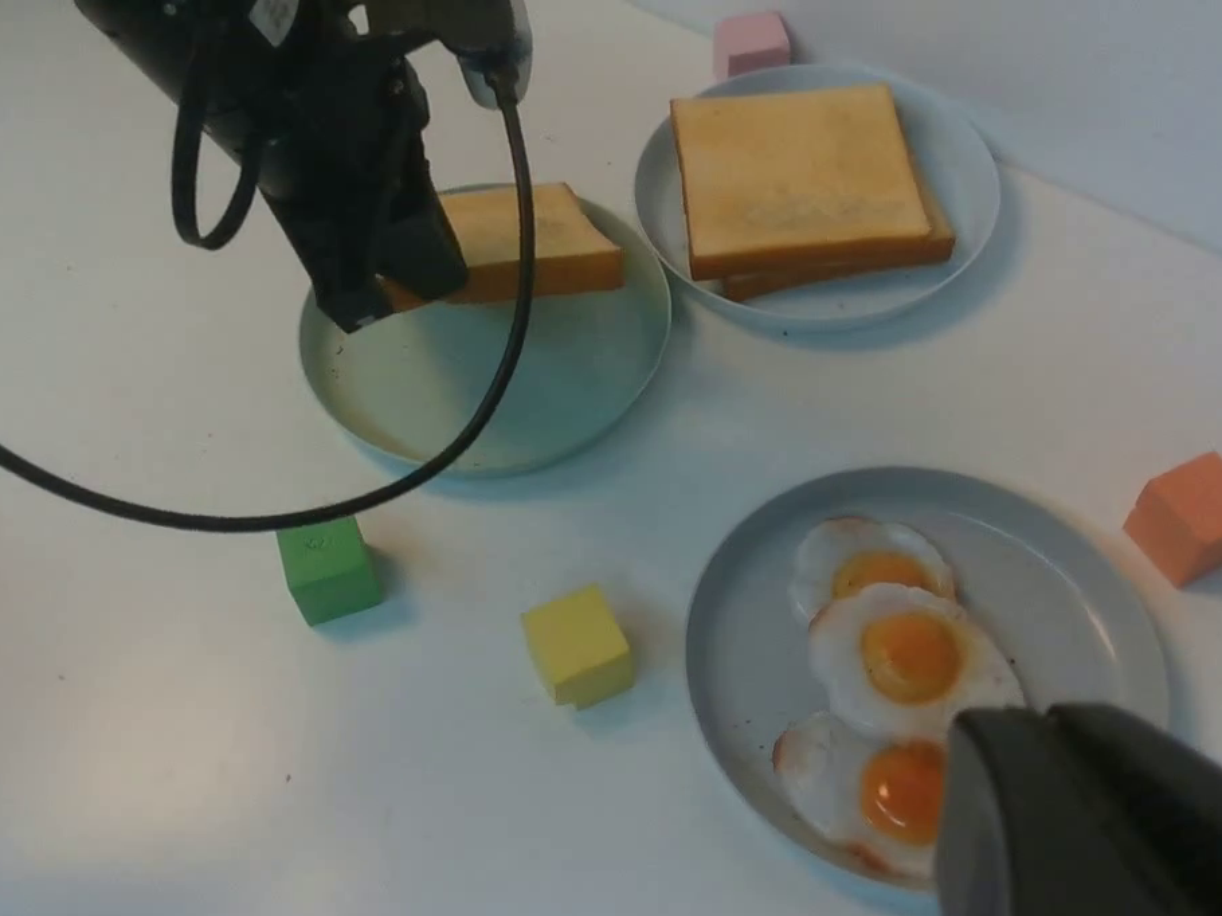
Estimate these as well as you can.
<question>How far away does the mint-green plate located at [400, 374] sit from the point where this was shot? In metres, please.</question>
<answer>Approx. 0.607 metres.</answer>
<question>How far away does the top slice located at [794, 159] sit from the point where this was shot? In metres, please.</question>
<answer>Approx. 0.617 metres.</answer>
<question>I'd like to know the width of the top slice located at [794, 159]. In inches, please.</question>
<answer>Approx. 4.5 inches.</answer>
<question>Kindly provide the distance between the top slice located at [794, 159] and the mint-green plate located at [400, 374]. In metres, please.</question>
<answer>Approx. 0.226 metres.</answer>
